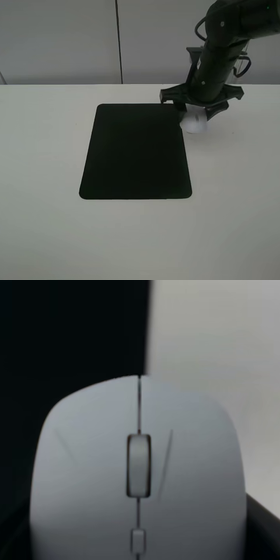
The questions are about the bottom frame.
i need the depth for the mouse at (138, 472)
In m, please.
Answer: around 0.100 m
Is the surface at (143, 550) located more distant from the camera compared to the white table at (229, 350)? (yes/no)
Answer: no
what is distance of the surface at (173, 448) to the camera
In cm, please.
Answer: around 10.2 cm
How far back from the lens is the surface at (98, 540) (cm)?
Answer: around 9.9 cm
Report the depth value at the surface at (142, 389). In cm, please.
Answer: around 10.5 cm
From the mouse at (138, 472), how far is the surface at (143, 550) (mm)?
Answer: around 21 mm
